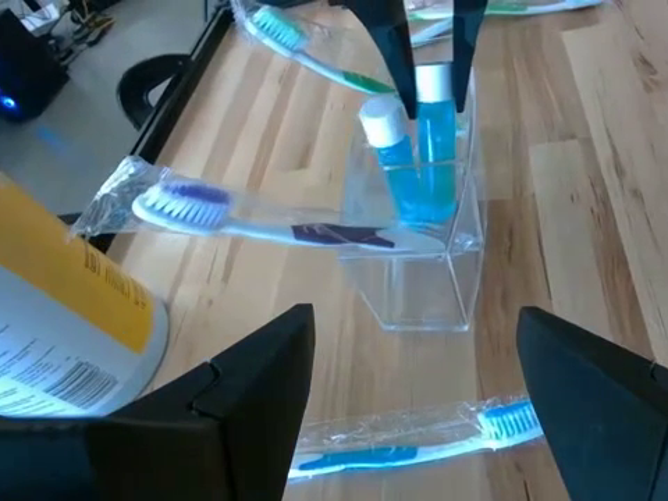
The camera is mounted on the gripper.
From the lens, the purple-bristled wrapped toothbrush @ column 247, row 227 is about 196 millimetres away.
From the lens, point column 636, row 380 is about 64 millimetres away.
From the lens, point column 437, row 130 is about 242 millimetres away.
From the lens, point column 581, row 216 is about 285 millimetres away.
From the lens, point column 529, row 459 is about 214 millimetres away.
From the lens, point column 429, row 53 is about 461 millimetres away.
